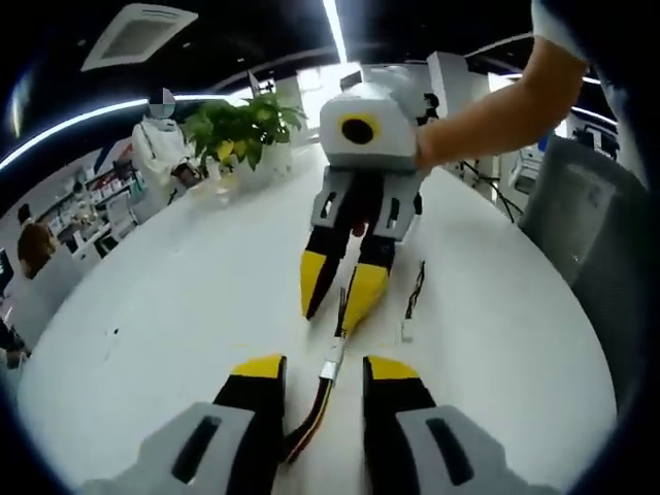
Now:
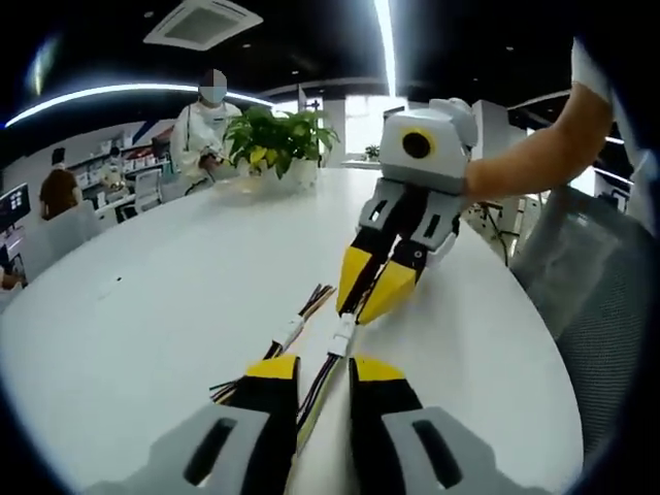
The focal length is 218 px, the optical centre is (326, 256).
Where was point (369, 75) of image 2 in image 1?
[317, 47]
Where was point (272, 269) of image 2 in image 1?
[280, 276]
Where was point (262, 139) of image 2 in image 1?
[226, 133]
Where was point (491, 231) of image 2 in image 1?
[470, 180]
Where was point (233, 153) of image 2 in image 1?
[198, 154]
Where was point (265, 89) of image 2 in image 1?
[215, 82]
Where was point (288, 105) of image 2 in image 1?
[242, 93]
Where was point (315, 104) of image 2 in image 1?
[268, 86]
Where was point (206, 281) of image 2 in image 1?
[211, 308]
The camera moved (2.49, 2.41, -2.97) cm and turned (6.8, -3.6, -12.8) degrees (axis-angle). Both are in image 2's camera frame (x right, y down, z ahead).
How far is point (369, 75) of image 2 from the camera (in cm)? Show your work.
Same point in image 1: (317, 47)
Lens distortion: too large to triangulate
Estimated depth ≈ 343.9 cm
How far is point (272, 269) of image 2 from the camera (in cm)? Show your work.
Same point in image 1: (280, 276)
Lens distortion: small
Corrected for the turn = (280, 276) rotated by (-6.8, 3.6, 12.8) degrees = (287, 293)
Disparity in y = 293 - 269 = 24 px
Pixels from centre = 293 - 256 = 37 px
Depth = (focal length · move down - pixels from centre · move ahead) / disparity = (218 · 2.41 - 37 · (-2.97)) / 24 = (525.38 - (-109.89)) / 24 = 635.27 / 24 = 26.5 cm
